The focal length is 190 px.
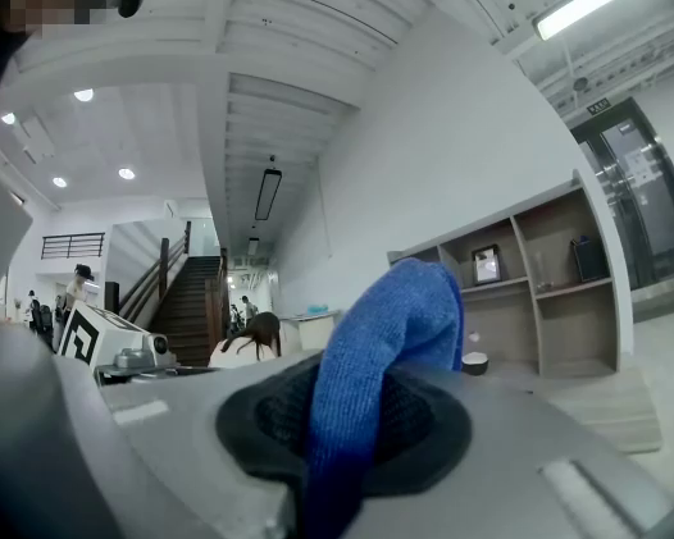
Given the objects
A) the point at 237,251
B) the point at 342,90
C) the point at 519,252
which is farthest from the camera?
the point at 237,251

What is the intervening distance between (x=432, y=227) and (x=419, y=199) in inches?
7.47

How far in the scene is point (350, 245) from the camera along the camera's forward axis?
1.683 metres

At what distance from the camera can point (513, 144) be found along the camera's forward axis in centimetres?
51.5

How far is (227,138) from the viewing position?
1712 millimetres

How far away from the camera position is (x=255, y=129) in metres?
1.691

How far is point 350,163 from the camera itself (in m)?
1.606

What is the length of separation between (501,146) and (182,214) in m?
7.247

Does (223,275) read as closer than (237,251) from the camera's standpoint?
Yes

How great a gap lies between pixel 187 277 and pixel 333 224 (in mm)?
4212

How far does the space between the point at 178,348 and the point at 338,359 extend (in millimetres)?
4245

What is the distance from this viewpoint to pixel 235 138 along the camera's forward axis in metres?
1.736

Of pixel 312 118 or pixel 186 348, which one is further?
pixel 186 348

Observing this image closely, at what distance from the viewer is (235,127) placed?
62.92 inches

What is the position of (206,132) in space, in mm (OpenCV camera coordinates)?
(-1283, -1292, 1422)

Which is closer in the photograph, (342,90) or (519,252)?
(519,252)

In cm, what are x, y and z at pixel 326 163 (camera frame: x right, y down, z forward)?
(-13.9, -123.2, 205.2)

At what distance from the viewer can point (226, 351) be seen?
0.827 meters

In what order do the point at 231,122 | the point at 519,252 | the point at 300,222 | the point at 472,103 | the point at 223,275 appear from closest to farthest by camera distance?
the point at 519,252
the point at 472,103
the point at 231,122
the point at 300,222
the point at 223,275

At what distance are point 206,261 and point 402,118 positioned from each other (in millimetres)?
5401

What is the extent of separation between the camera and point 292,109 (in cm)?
154.4

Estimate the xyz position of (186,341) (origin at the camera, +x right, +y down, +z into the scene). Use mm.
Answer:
(-2764, 1344, 3000)

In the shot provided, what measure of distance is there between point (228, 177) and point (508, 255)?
9.872 feet
